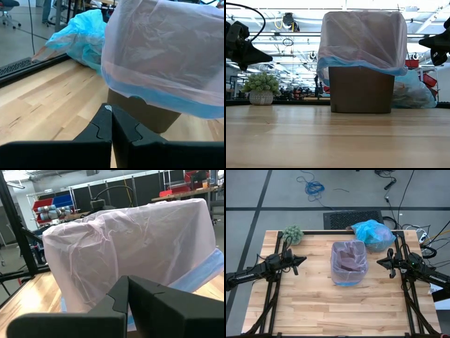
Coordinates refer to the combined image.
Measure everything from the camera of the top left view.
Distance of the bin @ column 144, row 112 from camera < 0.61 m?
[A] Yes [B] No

A

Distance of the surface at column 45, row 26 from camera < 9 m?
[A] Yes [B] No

A

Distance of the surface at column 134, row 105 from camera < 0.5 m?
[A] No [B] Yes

B

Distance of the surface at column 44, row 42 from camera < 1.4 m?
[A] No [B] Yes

A

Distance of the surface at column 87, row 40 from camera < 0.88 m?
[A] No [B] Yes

B

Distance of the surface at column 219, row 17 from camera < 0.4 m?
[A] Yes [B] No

A

